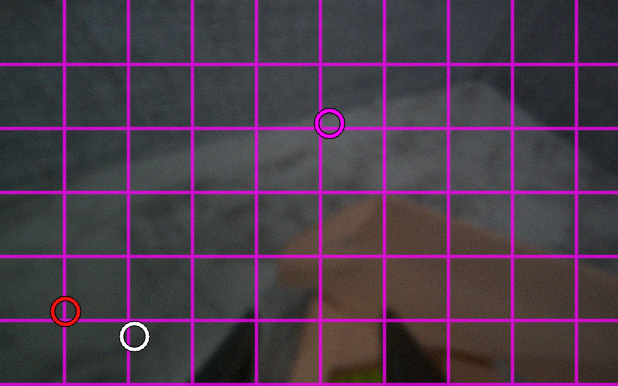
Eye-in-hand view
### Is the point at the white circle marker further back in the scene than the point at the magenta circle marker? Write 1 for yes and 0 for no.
0

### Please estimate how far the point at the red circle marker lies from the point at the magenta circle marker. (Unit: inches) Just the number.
14.3

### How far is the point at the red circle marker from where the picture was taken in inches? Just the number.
7.2

